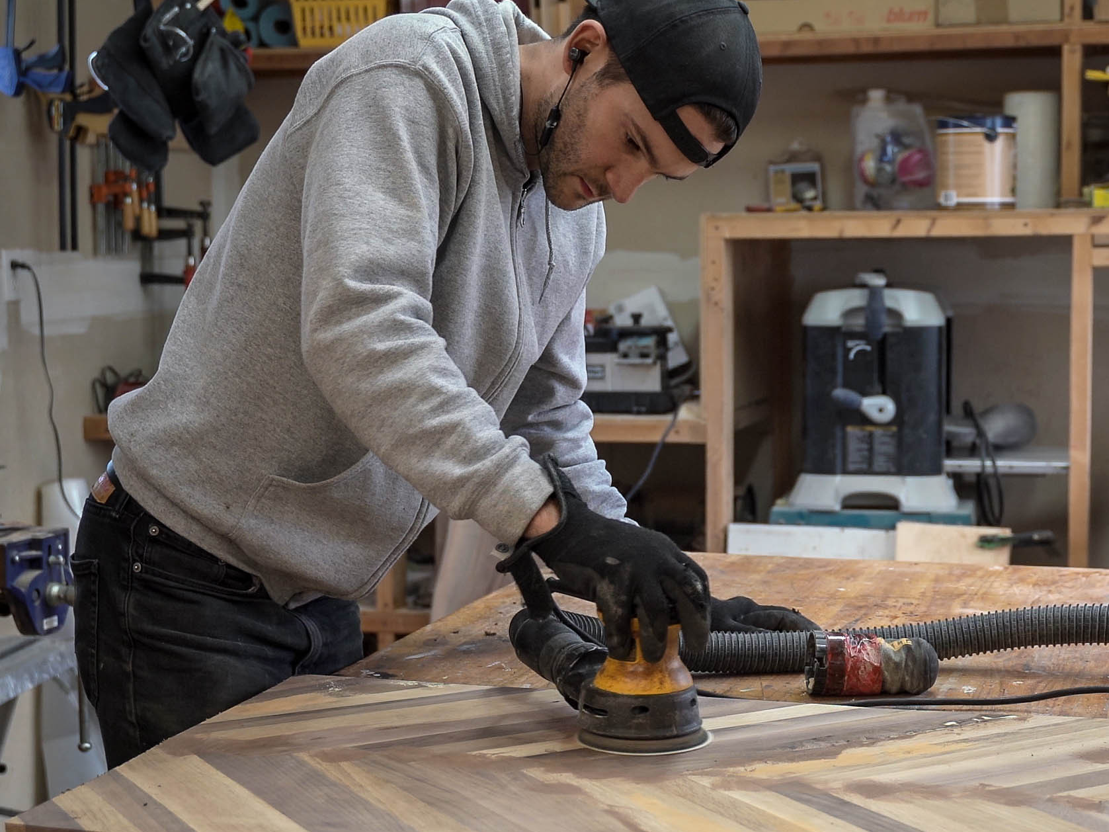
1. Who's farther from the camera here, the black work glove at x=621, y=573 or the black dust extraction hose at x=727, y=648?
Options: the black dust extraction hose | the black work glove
the black dust extraction hose
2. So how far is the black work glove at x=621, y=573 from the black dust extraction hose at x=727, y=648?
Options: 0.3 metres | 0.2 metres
0.3 metres
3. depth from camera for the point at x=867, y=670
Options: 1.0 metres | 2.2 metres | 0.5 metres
2.2 metres
